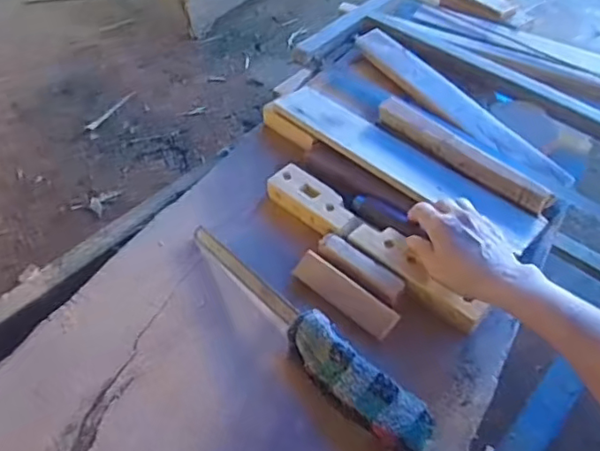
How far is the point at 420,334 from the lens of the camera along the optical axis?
0.579 meters

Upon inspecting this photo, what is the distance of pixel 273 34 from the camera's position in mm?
2291

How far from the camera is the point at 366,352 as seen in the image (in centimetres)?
57.6

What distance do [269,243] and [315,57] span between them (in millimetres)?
337

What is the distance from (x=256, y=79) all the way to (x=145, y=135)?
49.1 centimetres

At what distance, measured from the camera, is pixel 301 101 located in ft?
2.501

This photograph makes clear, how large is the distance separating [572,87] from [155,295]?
681 mm

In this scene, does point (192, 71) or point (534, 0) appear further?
point (192, 71)

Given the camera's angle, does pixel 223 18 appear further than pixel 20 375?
Yes

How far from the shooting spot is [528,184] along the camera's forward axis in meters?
0.640

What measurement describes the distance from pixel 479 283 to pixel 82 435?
0.389 meters

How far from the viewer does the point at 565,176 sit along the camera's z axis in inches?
26.58

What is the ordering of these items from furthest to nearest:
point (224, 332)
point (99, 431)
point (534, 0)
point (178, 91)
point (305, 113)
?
point (178, 91) > point (534, 0) > point (305, 113) > point (224, 332) > point (99, 431)

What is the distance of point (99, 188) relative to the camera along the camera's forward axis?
1691 millimetres

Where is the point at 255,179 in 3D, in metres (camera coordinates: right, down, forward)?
(-0.058, -0.061, 0.733)

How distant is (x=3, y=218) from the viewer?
1.606 metres

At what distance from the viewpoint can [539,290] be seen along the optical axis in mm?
484

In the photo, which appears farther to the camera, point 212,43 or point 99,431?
point 212,43

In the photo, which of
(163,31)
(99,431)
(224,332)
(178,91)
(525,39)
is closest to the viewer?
(99,431)

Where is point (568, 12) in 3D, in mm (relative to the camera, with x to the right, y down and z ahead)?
(486, -385, 997)

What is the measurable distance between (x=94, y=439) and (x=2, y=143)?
1.600m

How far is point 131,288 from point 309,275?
0.638 ft

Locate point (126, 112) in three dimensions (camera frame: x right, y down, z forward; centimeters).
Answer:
(-60.2, -39.3, 193.2)
